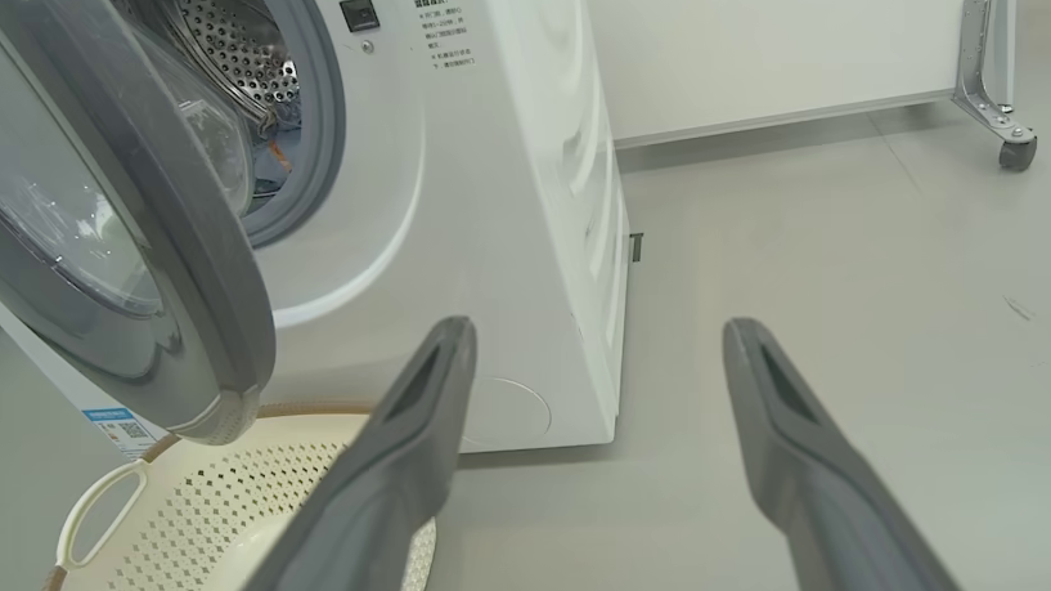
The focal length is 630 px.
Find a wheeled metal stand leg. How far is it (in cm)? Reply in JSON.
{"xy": [989, 113], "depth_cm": 97.9}
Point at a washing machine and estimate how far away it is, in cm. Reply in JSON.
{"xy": [155, 155], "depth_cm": 25.6}
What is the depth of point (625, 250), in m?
0.935
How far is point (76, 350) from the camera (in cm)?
50.4
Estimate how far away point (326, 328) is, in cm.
58.3
